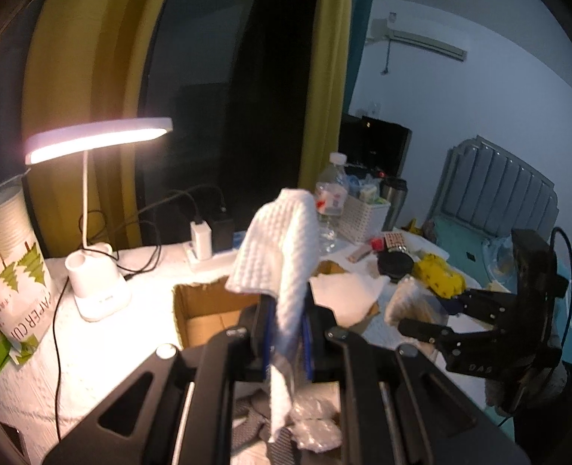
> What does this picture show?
A cluttered white table in a room with yellow curtains, holding a lit lamp, an open box, a bottle and assorted items, with black robotic grippers in view.
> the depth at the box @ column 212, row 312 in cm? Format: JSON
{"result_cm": 31.2}
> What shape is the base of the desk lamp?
The base of the lamp is round, like a short cylinder.
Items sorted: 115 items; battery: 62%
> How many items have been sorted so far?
So far, 115 items have been sorted.
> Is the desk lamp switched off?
No, it's lit.
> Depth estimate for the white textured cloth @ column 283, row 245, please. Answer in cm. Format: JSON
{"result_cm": 12.8}
